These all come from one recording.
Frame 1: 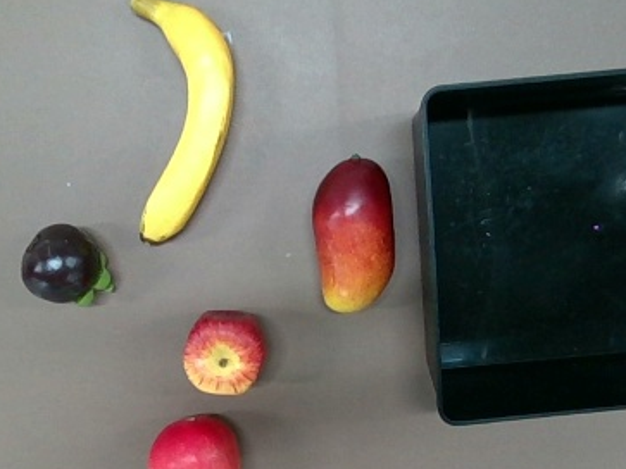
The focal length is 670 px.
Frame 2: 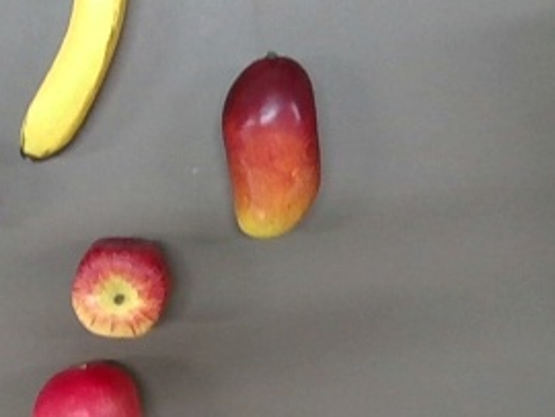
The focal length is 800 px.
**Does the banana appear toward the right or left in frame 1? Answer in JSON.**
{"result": "left"}

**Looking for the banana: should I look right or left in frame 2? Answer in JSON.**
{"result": "left"}

